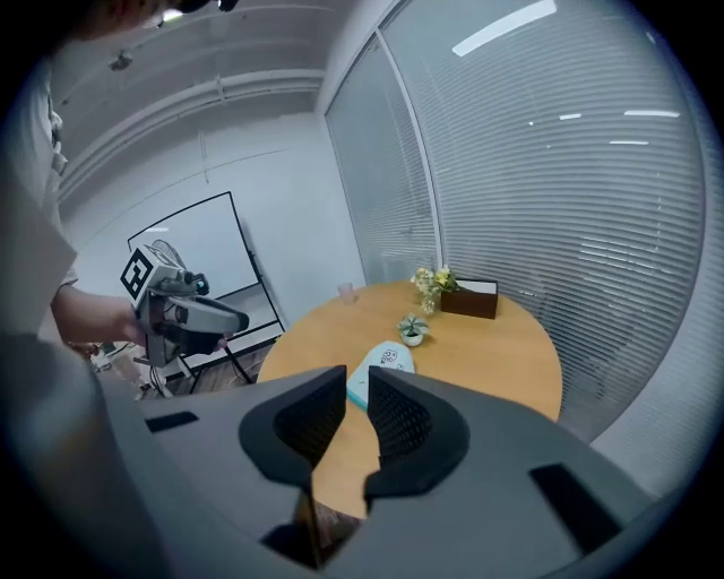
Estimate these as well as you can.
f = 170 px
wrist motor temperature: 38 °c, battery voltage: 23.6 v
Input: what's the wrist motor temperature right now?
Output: it's 38 °c
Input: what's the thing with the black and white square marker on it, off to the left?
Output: it's a hand-held gripper device that someone is holding.
Input: What's the camera depth reading for the pouch at 385,361 (cm)?
Output: approximately 42.4 cm
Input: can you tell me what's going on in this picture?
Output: a gripper's jaws point toward a round wooden table with a few small items on it, while a person at the left holds another gripper in a room with a whiteboard and blinds.
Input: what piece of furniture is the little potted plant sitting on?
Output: table
